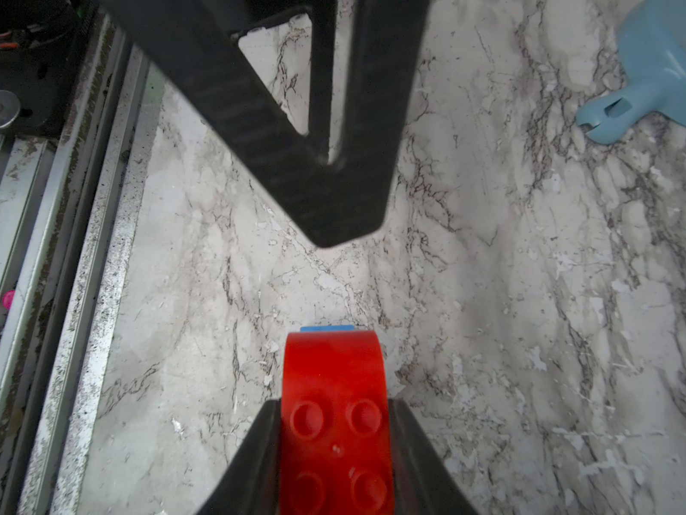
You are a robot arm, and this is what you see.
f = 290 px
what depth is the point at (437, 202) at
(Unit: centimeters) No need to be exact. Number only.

22

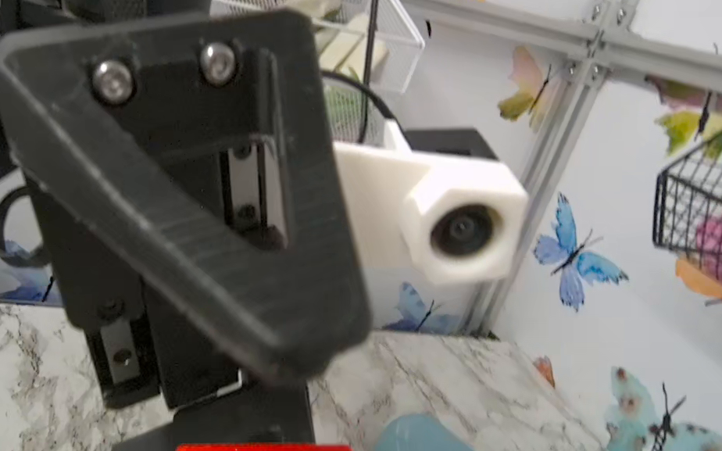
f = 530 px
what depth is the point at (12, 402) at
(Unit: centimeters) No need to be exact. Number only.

43

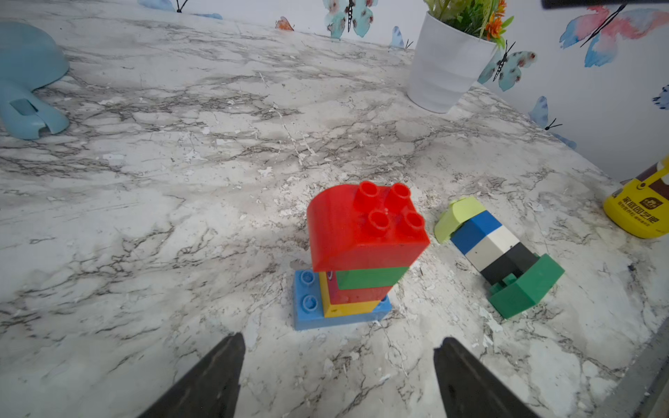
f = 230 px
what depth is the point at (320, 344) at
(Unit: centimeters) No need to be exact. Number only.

15

